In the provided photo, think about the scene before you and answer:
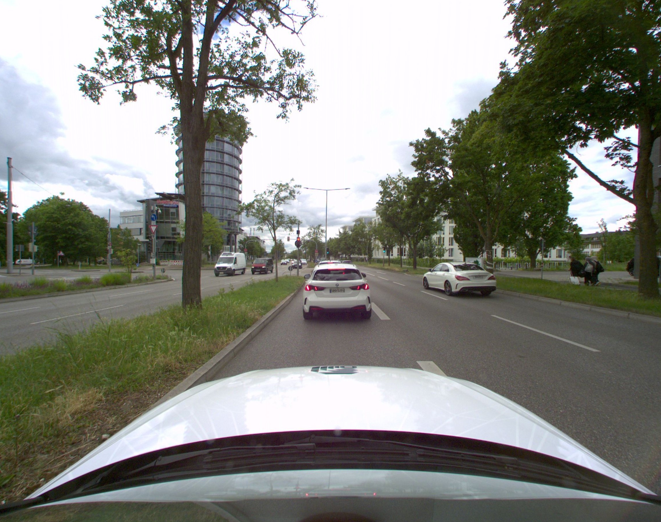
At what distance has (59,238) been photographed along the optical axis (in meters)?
46.0

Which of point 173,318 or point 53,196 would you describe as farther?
point 53,196

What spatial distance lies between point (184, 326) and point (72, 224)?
197 feet

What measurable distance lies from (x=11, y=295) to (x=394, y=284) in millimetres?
18824

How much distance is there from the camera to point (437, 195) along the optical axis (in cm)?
1958

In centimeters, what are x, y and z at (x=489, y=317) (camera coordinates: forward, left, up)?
(725, -411, -144)

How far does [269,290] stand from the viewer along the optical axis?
40.6ft

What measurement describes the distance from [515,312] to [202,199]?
9.05m

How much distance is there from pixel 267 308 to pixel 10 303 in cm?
1195

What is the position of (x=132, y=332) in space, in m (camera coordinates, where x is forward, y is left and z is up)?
(4.76, 3.37, -1.20)

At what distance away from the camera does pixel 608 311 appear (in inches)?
297

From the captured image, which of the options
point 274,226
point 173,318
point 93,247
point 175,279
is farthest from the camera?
point 93,247

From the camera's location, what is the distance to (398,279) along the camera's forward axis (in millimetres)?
21557

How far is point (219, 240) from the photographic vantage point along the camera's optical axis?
5453 cm

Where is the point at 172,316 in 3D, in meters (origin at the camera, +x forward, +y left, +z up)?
(5.42, 3.06, -1.06)

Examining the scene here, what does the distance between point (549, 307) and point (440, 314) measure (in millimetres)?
3803

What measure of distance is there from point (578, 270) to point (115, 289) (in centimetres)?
2674

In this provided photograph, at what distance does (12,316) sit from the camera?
27.6 ft

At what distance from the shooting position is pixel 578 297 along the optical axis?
29.9 feet

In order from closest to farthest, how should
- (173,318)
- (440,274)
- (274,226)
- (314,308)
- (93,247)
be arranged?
1. (173,318)
2. (314,308)
3. (440,274)
4. (274,226)
5. (93,247)

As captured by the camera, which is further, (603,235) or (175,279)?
(603,235)

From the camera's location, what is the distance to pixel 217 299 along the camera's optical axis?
9094mm

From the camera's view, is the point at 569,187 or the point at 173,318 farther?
the point at 569,187
